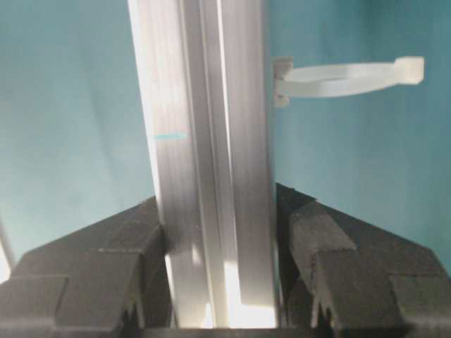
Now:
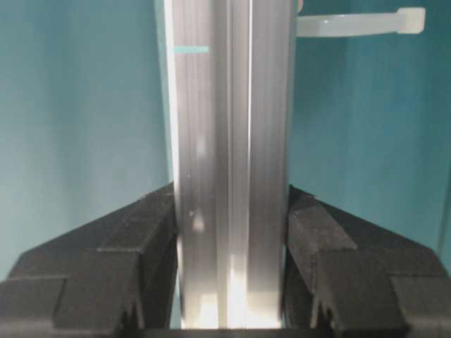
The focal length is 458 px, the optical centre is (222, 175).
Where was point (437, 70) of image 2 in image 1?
out of view
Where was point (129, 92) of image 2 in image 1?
hidden
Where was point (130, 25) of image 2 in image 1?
hidden
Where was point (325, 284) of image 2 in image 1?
on the gripper
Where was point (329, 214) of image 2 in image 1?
on the gripper
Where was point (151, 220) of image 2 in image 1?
on the gripper
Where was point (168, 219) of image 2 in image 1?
on the gripper
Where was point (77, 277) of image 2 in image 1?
on the gripper
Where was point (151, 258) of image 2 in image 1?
on the gripper
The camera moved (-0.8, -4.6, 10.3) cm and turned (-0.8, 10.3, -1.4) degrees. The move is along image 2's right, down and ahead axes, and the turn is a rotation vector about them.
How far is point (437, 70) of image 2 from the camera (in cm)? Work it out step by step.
In image 1: out of view, so can't triangulate
Estimated depth: about 28.8 cm
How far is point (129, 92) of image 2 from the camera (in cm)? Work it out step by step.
In image 1: hidden, so can't triangulate
Estimated depth: about 28.3 cm
